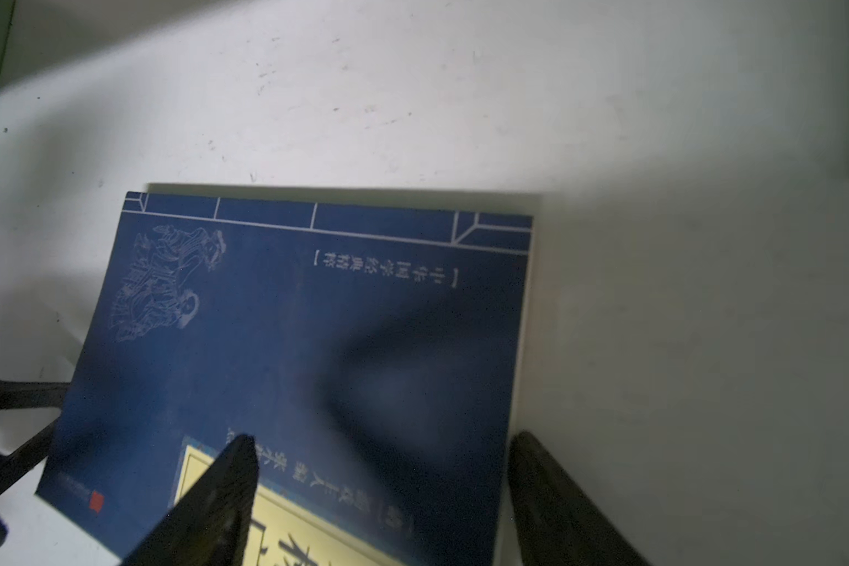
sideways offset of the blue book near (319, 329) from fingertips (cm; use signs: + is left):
2.0
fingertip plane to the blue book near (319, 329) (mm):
31
